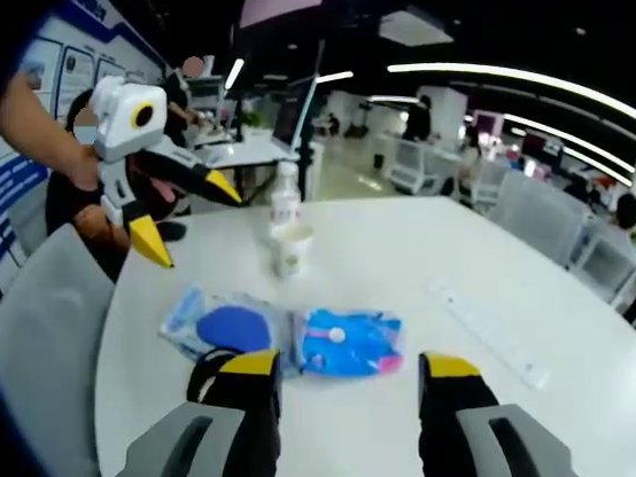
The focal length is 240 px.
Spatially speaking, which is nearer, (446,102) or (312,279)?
(312,279)

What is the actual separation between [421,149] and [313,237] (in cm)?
222.0

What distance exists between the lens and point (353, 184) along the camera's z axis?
11.953ft

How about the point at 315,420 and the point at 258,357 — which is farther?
the point at 315,420

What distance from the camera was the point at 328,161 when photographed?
4.625 metres

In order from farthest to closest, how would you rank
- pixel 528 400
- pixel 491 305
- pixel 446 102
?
pixel 446 102, pixel 491 305, pixel 528 400

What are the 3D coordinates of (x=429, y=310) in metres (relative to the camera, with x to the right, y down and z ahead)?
(0.186, 0.121, 0.364)

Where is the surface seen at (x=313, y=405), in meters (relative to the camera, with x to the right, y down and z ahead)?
(-0.010, 0.182, 0.222)

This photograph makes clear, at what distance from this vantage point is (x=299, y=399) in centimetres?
22.7

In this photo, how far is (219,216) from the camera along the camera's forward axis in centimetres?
63.0

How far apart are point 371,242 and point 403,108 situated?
16.036ft

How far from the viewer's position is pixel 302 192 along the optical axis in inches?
34.50

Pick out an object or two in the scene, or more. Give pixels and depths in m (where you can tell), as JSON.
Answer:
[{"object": "cable", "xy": [203, 369]}, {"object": "plastic bottle", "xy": [284, 192], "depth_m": 0.449}, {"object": "paper cup", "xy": [291, 249], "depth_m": 0.384}, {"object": "tissue pack", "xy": [350, 341], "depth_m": 0.277}]

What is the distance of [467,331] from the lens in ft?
1.040

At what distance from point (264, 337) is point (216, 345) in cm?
6.7

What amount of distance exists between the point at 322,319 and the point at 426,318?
0.190m

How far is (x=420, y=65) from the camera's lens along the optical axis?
3617mm

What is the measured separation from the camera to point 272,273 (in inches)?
16.92
